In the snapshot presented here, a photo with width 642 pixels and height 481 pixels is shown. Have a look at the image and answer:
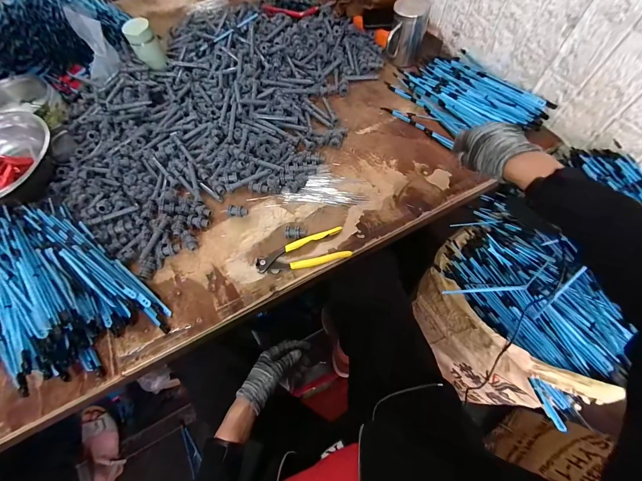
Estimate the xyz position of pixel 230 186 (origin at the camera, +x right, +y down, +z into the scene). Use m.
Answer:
(-0.181, -0.109, 0.574)

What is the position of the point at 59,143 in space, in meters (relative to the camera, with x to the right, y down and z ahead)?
(-0.607, -0.227, 0.662)

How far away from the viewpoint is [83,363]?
438 mm

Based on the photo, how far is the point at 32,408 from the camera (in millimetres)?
425

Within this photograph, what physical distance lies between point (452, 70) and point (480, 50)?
77 millimetres

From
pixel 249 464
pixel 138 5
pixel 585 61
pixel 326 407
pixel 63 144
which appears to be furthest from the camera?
pixel 138 5

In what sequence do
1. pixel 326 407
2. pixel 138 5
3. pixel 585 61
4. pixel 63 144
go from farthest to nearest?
pixel 138 5
pixel 326 407
pixel 63 144
pixel 585 61

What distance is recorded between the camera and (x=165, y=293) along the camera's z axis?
1.616 ft

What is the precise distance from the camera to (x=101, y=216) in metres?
0.542

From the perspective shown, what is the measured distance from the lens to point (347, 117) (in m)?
0.661

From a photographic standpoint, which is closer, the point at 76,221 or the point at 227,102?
the point at 76,221

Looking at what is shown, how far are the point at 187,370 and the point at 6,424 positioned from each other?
0.705 metres

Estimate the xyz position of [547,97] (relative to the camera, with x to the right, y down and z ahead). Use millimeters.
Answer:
(461, -292, 589)

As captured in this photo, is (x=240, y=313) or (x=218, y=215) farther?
(x=218, y=215)

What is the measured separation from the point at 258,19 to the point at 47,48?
56.1 centimetres

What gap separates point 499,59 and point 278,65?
51.3 centimetres

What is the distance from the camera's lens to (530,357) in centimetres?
47.5

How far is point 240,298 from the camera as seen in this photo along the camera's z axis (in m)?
0.482

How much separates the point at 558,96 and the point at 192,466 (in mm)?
1512

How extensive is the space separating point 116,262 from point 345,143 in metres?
0.495

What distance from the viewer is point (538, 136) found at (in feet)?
1.961

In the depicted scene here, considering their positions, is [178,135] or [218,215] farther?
[178,135]

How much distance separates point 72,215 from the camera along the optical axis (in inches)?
20.75
